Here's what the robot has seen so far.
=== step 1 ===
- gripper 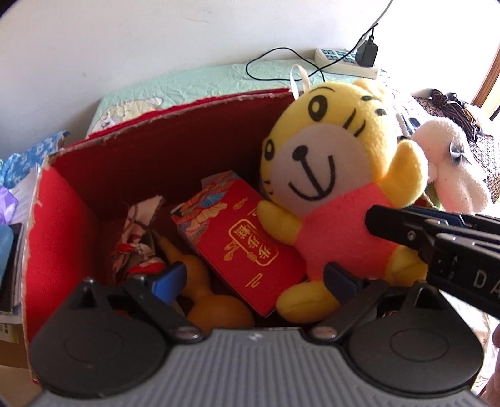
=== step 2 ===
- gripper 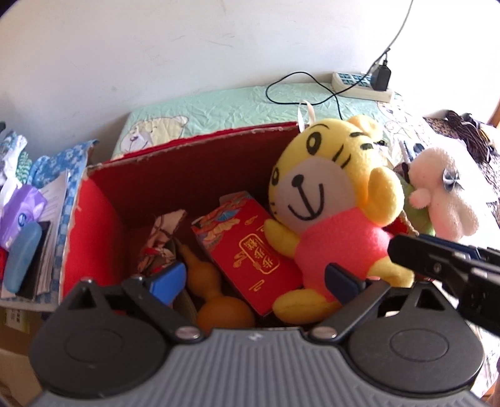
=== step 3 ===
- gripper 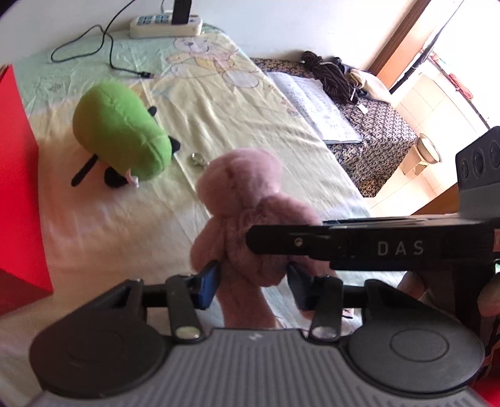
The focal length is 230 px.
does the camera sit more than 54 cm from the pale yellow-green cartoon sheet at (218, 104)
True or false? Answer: false
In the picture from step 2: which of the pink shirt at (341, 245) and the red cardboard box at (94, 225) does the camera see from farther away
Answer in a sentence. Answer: Comparing the red cardboard box at (94, 225) and the pink shirt at (341, 245), the more distant object is the red cardboard box.
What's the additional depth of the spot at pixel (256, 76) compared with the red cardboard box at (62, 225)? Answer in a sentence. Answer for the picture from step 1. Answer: Depth-wise, the spot at pixel (256, 76) exceeds the red cardboard box at (62, 225) by 28.4 cm.
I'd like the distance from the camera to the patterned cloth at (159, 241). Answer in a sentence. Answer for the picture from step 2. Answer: The camera is separated from the patterned cloth at (159, 241) by 23.1 cm.
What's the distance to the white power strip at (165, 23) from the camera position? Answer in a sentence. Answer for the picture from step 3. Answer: The camera is separated from the white power strip at (165, 23) by 35.1 cm.
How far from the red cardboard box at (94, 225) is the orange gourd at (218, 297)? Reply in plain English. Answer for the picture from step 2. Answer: Straight-line distance, the orange gourd at (218, 297) to the red cardboard box at (94, 225): 14.9 cm.
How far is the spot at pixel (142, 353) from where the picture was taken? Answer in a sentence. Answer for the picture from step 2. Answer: Seen from the camera, the spot at pixel (142, 353) lies at a depth of 4.7 cm.
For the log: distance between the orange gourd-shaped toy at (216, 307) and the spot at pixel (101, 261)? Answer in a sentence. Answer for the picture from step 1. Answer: A string stretched from the orange gourd-shaped toy at (216, 307) to the spot at pixel (101, 261) would measure 15.1 cm.
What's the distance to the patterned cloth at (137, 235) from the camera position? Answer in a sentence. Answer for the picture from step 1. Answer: From where the picture was taken, the patterned cloth at (137, 235) is about 18.6 cm away.
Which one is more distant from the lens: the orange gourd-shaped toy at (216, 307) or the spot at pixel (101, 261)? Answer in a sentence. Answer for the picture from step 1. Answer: Looking at the orange gourd-shaped toy at (216, 307) and the spot at pixel (101, 261), the one further back is the spot at pixel (101, 261).
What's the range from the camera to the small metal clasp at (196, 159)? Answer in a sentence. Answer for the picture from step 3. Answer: In camera coordinates, the small metal clasp at (196, 159) has a depth of 24.7 cm.
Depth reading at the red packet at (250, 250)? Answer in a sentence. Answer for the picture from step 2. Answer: The red packet at (250, 250) appears at a camera distance of 23.3 cm.
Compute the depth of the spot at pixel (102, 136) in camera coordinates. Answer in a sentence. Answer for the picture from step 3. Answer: In camera coordinates, the spot at pixel (102, 136) has a depth of 16.6 cm.
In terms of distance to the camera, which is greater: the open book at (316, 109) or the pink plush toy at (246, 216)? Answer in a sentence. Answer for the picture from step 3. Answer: Out of the open book at (316, 109) and the pink plush toy at (246, 216), the one further from the camera is the open book.
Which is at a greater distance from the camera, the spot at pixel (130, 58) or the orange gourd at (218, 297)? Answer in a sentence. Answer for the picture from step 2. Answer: For the spot at pixel (130, 58) versus the orange gourd at (218, 297), the deeper object is the spot at pixel (130, 58).
